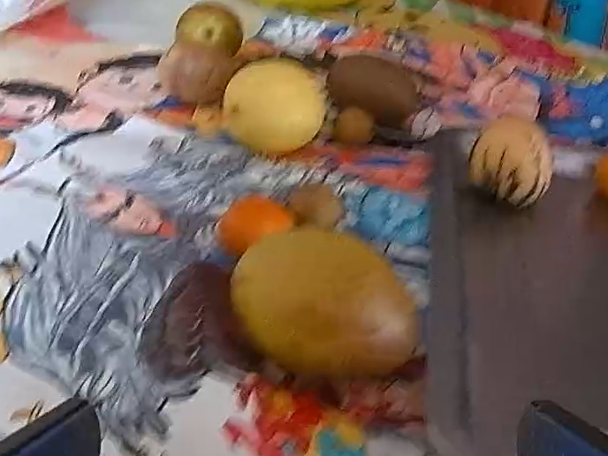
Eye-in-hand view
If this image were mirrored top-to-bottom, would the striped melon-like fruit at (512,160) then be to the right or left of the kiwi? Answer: right
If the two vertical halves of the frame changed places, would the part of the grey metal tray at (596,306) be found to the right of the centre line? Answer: no
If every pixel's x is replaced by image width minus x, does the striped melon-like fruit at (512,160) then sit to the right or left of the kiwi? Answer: left
